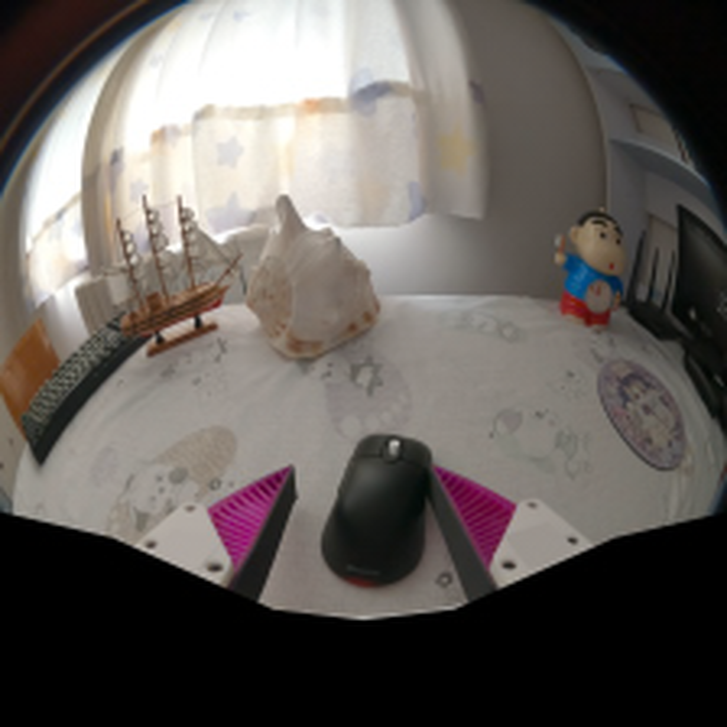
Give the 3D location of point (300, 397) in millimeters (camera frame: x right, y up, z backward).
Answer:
(-66, -36, -289)

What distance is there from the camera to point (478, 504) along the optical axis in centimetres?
10.8

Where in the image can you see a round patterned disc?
[644, 410]

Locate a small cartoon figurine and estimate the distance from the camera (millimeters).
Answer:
(589, 271), 357 millimeters

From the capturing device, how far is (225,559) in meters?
0.064

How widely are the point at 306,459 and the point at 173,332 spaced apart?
1.109ft

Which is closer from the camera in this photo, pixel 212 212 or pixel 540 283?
pixel 212 212

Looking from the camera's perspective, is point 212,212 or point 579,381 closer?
point 579,381

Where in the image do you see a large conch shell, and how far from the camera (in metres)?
(313, 287), 0.316 metres

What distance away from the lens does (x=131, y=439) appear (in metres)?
0.222

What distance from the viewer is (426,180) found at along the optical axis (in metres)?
0.549

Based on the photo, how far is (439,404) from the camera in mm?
279

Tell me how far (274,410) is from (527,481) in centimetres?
24.8

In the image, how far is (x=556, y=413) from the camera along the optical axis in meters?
0.255

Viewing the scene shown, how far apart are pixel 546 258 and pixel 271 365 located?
30.57 inches

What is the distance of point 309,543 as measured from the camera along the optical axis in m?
0.167

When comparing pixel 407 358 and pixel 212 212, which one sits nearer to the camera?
pixel 407 358

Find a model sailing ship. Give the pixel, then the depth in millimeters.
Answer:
(170,267), 325 millimeters

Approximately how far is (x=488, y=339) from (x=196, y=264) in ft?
1.448

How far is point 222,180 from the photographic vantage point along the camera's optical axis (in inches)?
18.90

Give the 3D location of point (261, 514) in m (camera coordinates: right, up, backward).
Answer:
(-0.043, -0.063, -0.100)

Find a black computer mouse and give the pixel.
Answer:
(381, 507)

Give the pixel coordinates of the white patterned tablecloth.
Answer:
(228,423)
